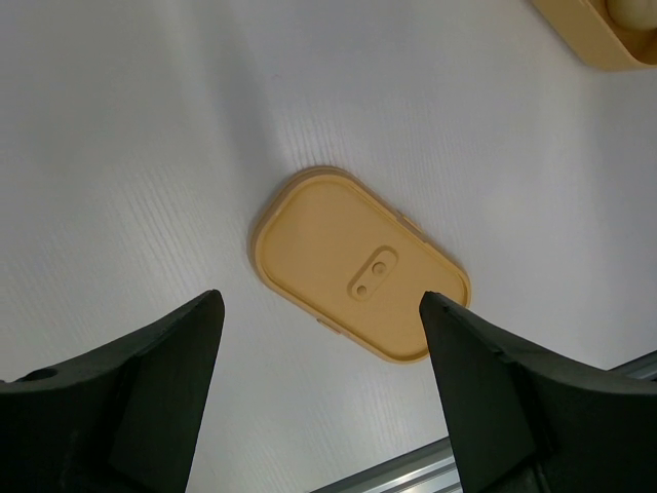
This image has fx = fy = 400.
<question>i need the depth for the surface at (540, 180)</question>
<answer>The camera is 12.7 inches from the surface at (540, 180).</answer>
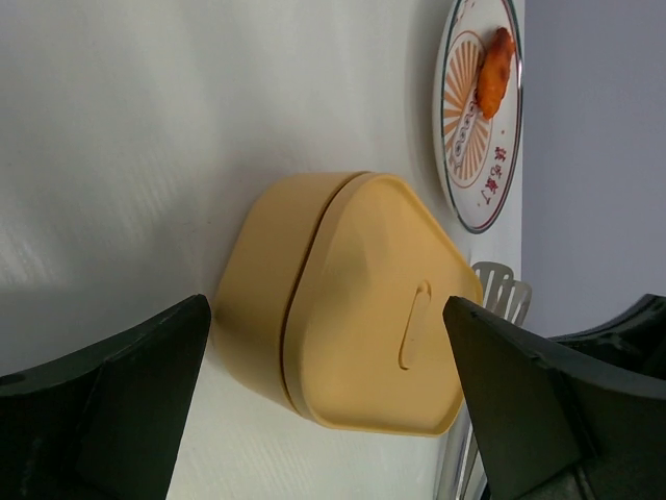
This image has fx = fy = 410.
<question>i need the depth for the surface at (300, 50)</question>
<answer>The camera is 7.1 inches from the surface at (300, 50).</answer>
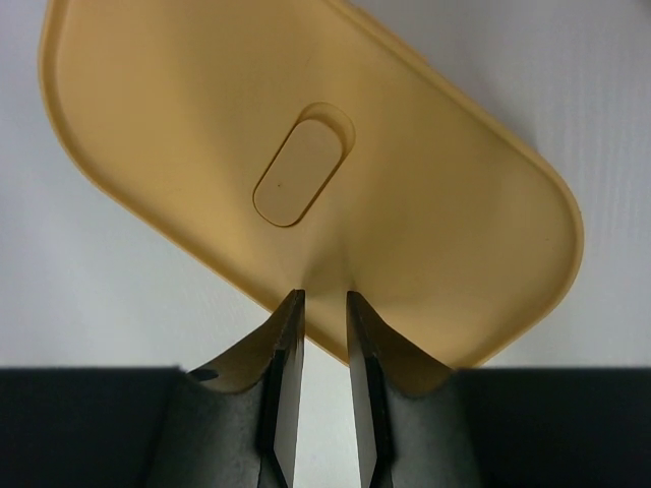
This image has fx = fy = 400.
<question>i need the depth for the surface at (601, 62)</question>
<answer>The camera is 5.5 inches from the surface at (601, 62).</answer>
